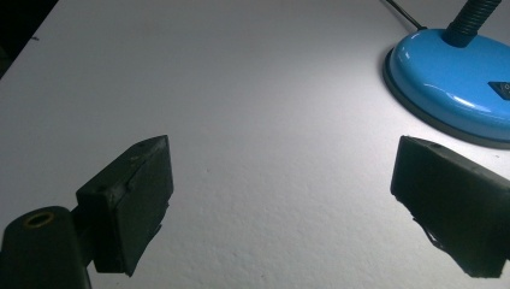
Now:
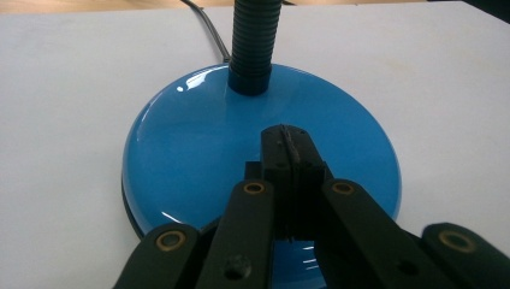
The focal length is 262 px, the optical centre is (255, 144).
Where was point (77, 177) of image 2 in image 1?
[361, 80]
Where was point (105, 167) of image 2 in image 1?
[372, 78]
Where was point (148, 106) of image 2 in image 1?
[402, 47]
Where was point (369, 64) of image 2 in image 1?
out of view
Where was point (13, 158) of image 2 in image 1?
[324, 67]
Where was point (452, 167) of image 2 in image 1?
out of view
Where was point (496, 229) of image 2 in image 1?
out of view
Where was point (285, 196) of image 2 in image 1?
out of view
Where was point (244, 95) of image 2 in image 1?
[456, 47]
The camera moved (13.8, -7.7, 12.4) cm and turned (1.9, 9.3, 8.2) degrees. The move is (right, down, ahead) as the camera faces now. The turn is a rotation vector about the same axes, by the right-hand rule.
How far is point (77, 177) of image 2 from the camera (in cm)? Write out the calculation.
Match in image 1: (361, 80)
Lens distortion: small
Without the rotation = (361, 80) rotated by (-1.9, -9.3, -8.2) degrees = (305, 81)
Shift in x = 305 - 77 = 228 px
Pixels from centre = 305 - 255 = 50 px
Depth = (focal length · move right - pixels from centre · move ahead) / shift = (262 · 13.8 - 50 · 12.4) / 228 = (3615.6 - 620) / 228 = 2995.6 / 228 = 13.1 cm
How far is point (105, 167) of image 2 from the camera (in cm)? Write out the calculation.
Match in image 1: (372, 78)
Lens distortion: small
Without the rotation = (372, 78) rotated by (-1.9, -9.3, -8.2) degrees = (314, 78)
Shift in x = 314 - 105 = 209 px
Pixels from centre = 314 - 255 = 59 px
Depth = (focal length · move right - pixels from centre · move ahead) / shift = (262 · 13.8 - 59 · 12.4) / 209 = (3615.6 - 731.6) / 209 = 2884 / 209 = 13.8 cm
